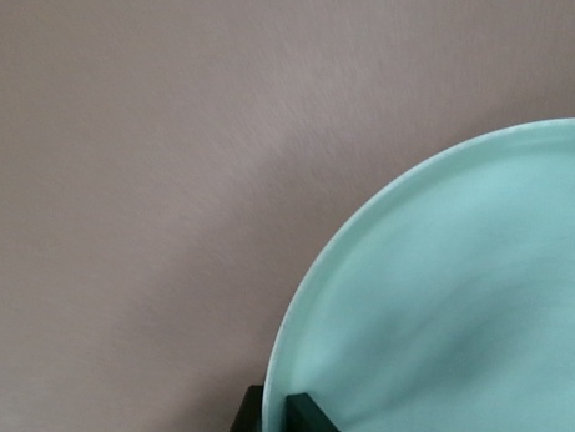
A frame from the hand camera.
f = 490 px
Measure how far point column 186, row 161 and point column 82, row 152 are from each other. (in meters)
0.036 metres
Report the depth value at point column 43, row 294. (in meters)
0.173 metres
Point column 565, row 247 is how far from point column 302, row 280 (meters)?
0.083 metres
